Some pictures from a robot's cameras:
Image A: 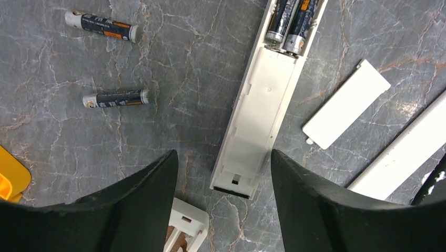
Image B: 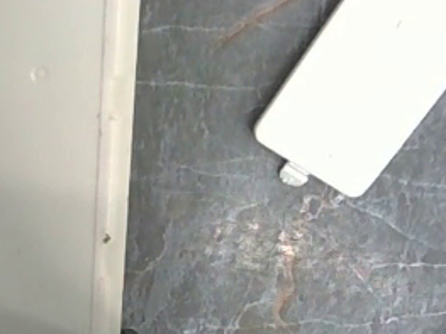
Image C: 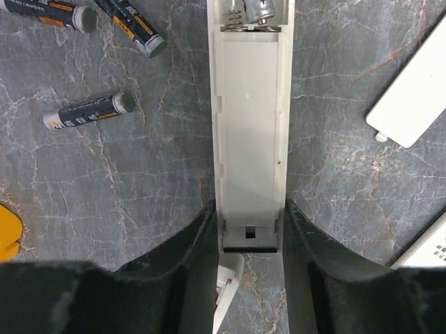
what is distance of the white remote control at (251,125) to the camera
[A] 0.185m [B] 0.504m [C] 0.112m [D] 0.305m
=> [C]
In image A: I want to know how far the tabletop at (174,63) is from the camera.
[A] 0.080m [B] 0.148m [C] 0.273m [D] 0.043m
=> [B]
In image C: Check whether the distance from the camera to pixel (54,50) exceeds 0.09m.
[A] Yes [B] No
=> [A]
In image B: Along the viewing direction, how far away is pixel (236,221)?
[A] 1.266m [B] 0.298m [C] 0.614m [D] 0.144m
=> [D]
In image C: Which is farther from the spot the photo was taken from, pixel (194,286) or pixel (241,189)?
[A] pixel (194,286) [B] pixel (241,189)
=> [B]
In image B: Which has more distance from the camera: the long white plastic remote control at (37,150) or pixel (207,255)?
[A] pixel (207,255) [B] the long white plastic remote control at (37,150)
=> [A]
